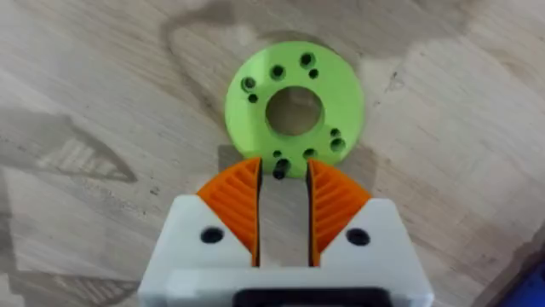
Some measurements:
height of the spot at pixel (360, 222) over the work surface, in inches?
5.1
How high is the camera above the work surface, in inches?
8.3
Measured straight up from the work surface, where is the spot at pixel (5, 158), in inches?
0.0
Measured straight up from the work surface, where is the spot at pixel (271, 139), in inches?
0.7
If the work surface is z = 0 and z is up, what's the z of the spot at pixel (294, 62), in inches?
0.8
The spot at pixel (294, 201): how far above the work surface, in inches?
0.0
